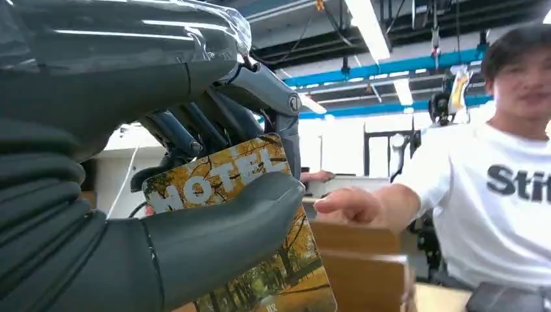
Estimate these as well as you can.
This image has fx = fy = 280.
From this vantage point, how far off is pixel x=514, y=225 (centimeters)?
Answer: approximately 57.3 cm
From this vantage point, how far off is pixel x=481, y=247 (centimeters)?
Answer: approximately 60.1 cm
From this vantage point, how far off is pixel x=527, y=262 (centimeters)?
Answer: approximately 56.0 cm
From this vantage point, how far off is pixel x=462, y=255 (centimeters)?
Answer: approximately 63.3 cm
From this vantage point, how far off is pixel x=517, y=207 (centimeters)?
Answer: approximately 57.7 cm
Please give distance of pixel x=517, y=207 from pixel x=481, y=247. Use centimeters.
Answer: approximately 11.2 cm
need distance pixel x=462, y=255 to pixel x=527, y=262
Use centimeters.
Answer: approximately 11.2 cm
